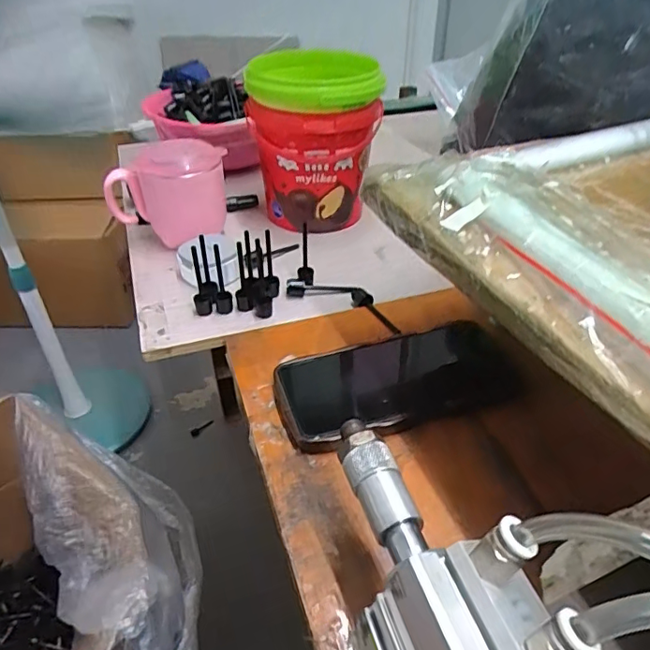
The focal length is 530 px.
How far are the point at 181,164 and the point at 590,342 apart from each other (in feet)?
1.278

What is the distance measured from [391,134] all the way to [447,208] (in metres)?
0.571

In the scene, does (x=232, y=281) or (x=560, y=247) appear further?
(x=232, y=281)

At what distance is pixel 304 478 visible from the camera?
0.324 metres

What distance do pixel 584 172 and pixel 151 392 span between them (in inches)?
56.71

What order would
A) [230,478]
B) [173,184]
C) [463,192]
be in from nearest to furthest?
[463,192] → [173,184] → [230,478]

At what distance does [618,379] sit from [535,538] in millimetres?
66

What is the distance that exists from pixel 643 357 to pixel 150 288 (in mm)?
417

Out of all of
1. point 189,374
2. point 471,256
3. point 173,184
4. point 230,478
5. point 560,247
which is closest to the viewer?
point 560,247

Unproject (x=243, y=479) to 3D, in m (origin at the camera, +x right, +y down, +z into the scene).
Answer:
(-0.181, 0.344, 1.188)

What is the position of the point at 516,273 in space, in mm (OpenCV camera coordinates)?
(90, -24, 251)

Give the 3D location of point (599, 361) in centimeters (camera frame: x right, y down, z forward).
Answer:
(10.4, 1.4, 20.1)

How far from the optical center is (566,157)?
0.339 m

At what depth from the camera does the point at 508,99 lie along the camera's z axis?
0.426 m

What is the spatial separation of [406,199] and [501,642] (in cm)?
23.4

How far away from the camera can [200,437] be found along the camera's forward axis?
48.98 inches

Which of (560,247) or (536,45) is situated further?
(536,45)

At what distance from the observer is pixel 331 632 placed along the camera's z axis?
0.830ft

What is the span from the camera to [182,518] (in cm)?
77.2

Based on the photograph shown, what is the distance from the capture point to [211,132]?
0.617m

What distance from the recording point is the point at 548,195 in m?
0.296

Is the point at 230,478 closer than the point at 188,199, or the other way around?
the point at 188,199

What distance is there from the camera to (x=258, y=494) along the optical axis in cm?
116.6
